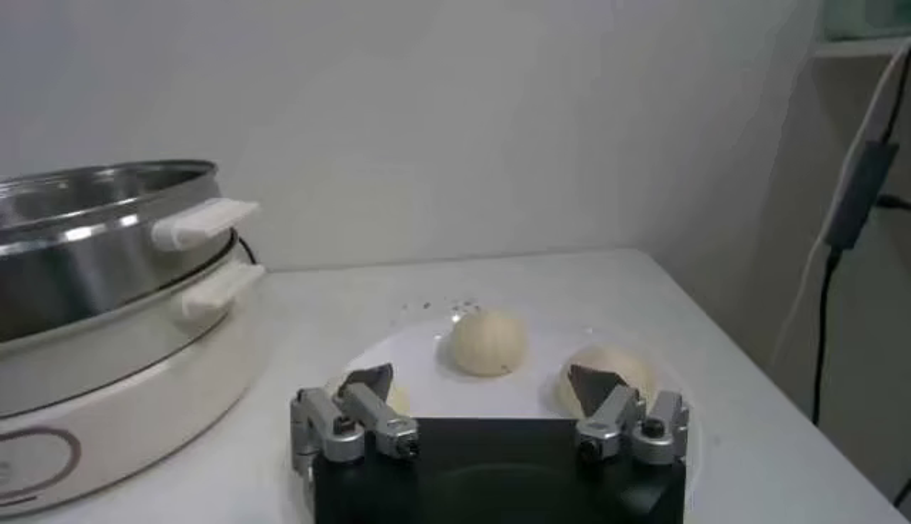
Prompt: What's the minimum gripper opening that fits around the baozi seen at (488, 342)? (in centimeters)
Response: 7.9cm, roughly.

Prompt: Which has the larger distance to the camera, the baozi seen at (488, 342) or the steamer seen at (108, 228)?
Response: The baozi is further away.

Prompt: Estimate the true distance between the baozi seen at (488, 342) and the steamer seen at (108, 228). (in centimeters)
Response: It comes to 32.4cm.

